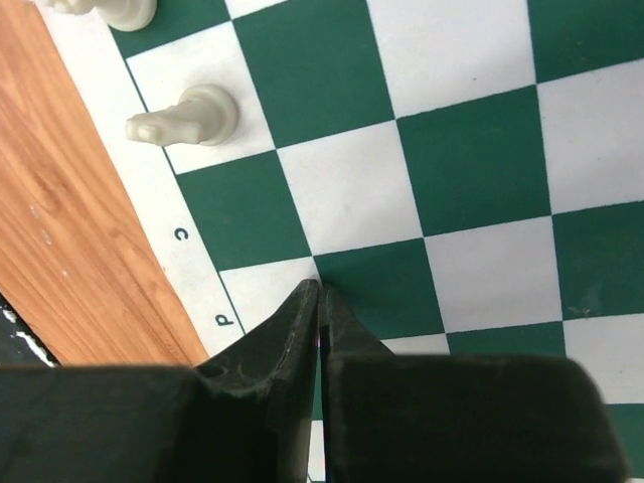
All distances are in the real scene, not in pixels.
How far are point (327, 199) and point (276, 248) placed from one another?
0.026 m

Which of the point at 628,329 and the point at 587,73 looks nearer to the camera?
the point at 587,73

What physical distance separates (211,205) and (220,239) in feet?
0.042

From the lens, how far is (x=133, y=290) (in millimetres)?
172

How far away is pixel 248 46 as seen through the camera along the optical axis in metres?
0.120

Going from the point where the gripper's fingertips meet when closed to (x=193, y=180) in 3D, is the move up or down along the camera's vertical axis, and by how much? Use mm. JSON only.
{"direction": "up", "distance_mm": 37}

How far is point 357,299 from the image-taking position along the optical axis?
0.492 feet

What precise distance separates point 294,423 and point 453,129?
85mm

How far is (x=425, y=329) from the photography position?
15.0 cm

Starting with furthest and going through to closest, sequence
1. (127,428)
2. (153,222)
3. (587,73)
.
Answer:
(153,222) > (587,73) > (127,428)

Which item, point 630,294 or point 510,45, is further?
point 630,294

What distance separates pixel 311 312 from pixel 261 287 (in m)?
0.042

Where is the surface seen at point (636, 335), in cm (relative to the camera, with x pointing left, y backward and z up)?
(-10.1, -13.4, -3.0)

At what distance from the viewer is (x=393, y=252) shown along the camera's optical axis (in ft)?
0.457

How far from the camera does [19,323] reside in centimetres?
19.7

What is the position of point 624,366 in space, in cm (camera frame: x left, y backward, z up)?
(-10.1, -13.9, -4.2)

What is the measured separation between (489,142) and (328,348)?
0.073 metres

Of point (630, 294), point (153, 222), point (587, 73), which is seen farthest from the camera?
point (153, 222)

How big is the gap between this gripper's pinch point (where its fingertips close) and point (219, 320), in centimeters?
4.5

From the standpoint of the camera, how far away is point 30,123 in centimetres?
14.9

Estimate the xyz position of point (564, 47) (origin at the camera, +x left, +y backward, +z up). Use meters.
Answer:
(-0.060, -0.103, 0.048)

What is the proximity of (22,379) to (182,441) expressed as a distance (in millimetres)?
13

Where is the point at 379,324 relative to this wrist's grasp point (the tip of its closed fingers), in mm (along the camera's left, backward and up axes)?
(-22, -3, -12)

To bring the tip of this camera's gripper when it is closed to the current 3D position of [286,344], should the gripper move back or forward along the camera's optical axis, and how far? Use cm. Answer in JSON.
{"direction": "back", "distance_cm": 5.9}

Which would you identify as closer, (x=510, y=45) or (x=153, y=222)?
(x=510, y=45)

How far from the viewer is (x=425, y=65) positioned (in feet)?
0.368

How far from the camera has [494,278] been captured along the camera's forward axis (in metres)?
0.136
